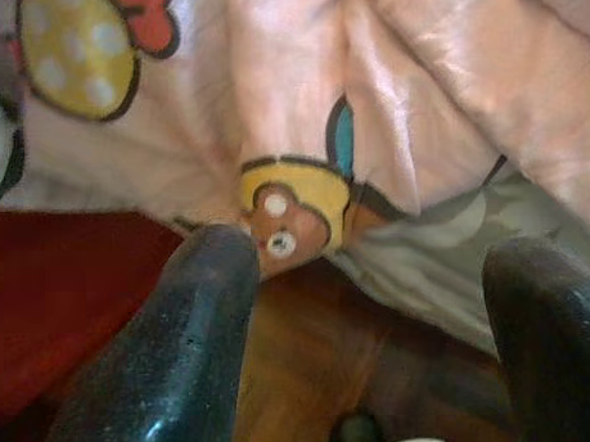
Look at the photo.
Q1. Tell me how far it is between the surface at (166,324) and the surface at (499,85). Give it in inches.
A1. 7.0

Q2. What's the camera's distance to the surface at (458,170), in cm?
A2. 22.1

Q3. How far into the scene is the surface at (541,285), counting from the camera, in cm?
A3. 7.5

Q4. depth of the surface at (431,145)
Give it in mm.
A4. 216

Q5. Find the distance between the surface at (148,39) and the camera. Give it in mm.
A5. 223

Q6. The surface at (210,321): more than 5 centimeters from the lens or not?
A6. Yes

